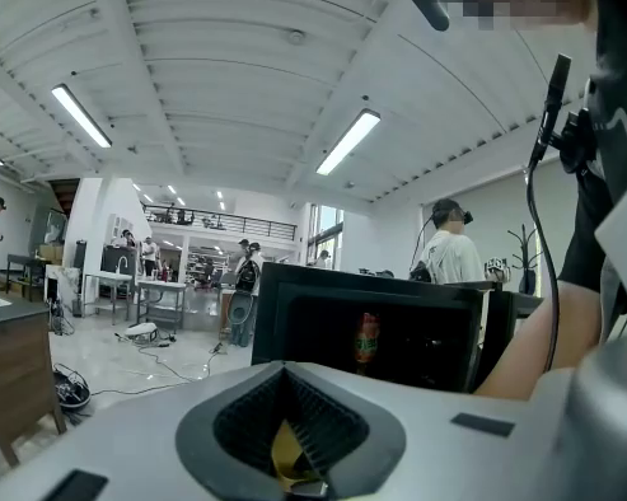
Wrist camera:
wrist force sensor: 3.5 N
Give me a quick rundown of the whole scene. It's a bright indoor workspace with a white ceiling, long light fixtures, and tables and people in the background. Cables run across the shiny floor on the left. A person stands close by on the right, next to a dark boxy object in front of the gripper.
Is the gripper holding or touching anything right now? There's a yellowish piece between the black ribbed pads, but I can't tell if it's actually being gripped.
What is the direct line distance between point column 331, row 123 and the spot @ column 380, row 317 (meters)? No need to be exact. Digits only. 2.3
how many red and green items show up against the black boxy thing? Just one
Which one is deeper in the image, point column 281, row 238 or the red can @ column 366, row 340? point column 281, row 238
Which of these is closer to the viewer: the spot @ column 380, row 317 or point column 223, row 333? spot @ column 380, row 317
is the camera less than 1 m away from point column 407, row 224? No.
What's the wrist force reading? The wrist force sensor reads 3.5 N.
